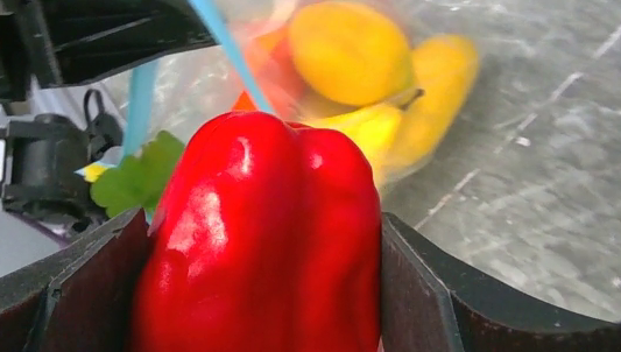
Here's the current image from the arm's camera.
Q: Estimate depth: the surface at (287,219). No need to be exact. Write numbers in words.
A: twelve centimetres
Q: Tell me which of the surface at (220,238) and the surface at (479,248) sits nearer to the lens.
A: the surface at (220,238)
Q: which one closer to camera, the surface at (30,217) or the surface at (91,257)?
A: the surface at (91,257)
